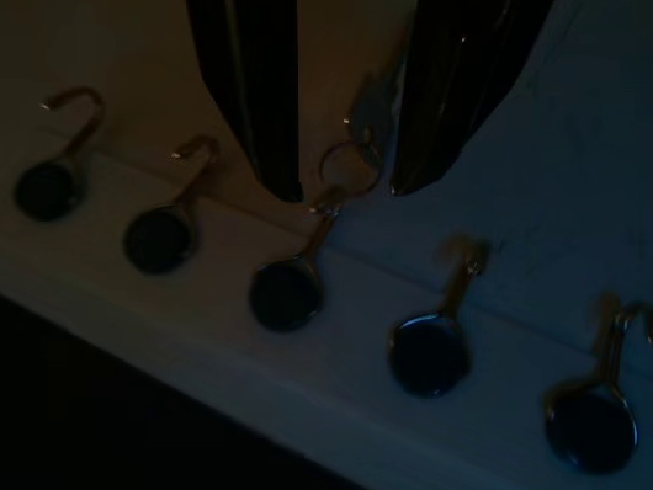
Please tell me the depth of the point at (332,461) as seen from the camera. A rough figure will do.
Looks like 14 cm.
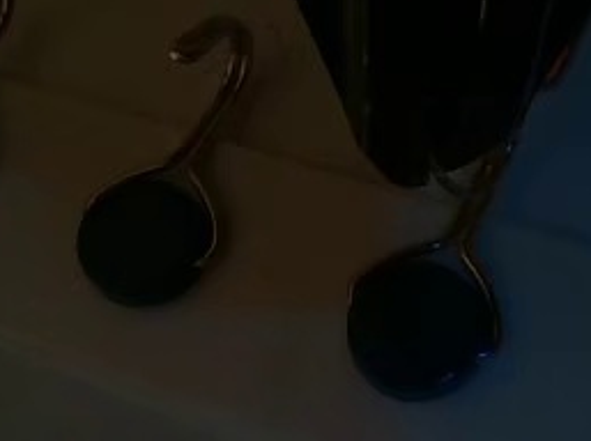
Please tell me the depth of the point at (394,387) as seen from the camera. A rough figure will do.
Looks like 14 cm.
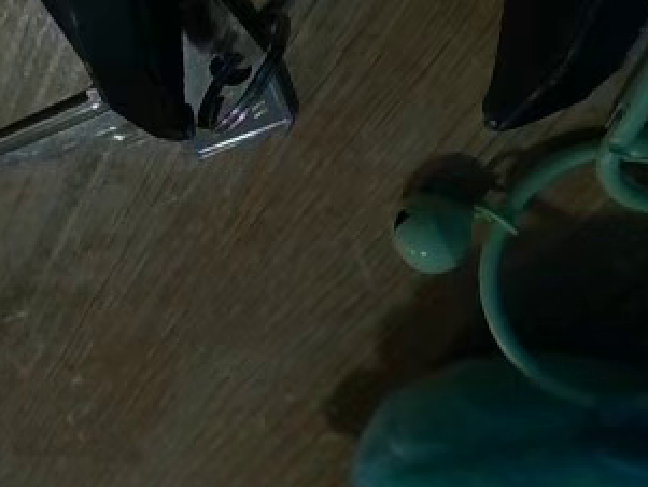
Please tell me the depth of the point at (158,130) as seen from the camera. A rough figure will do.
Looks like 11 cm.
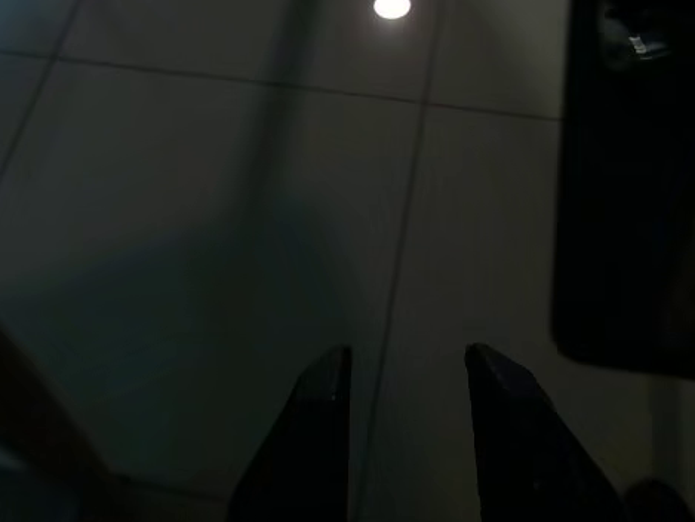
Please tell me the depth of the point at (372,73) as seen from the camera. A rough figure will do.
Looks like 88 cm.
